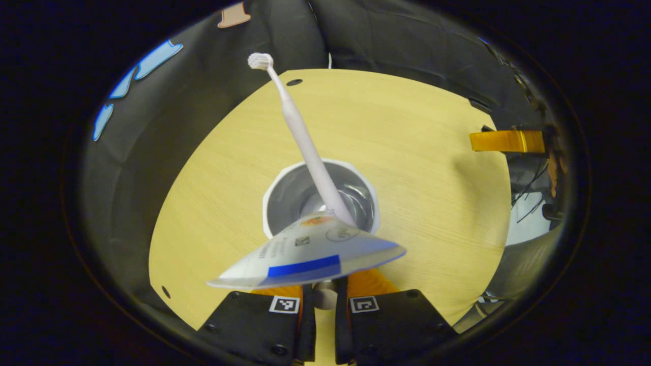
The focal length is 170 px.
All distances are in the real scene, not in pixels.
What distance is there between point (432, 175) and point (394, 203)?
0.395ft

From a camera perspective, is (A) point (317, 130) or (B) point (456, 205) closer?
(B) point (456, 205)

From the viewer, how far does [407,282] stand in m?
0.218

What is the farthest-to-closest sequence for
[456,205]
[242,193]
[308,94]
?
[308,94]
[242,193]
[456,205]

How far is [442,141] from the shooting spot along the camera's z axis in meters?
0.328

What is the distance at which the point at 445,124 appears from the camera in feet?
1.139

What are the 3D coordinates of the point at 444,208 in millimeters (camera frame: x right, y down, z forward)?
(246, 55, 265)

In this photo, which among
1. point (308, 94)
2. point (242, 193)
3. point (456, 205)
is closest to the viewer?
point (456, 205)

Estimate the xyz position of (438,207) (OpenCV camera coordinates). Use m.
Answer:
(0.231, 0.054, 0.269)

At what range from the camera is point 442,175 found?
0.296 meters

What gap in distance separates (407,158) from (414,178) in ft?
0.180

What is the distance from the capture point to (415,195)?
0.292 meters

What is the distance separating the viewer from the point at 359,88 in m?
0.455

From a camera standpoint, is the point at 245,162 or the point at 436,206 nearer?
the point at 436,206

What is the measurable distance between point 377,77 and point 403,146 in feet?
1.316

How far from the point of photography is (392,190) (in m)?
0.305

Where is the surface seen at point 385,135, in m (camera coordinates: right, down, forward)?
(0.147, -0.136, 0.357)

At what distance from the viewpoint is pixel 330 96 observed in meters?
0.452

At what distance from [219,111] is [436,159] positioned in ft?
2.168

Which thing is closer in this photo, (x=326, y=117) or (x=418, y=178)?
(x=418, y=178)

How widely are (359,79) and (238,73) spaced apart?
17.30 inches

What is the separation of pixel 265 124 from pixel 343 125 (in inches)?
9.14

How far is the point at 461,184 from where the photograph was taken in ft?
0.898
